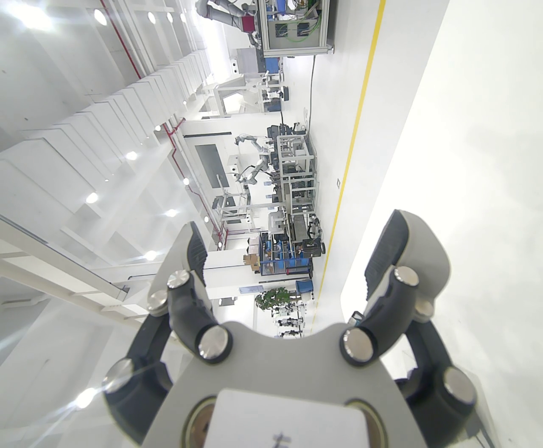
Checking the point at (86, 289) against the point at (168, 85), the farther from the camera turns out to be the point at (168, 85).
Checking the point at (222, 99) against the point at (87, 48), the farther from the camera turns out to be the point at (222, 99).
Checking the point at (144, 79) against the point at (216, 186), the farther from the camera turns out to be the point at (216, 186).
The point at (328, 79) lies at roughly 9.4 ft from the camera.
A straight line from the point at (328, 79) to the point at (144, 79) would be 20.0 ft long.
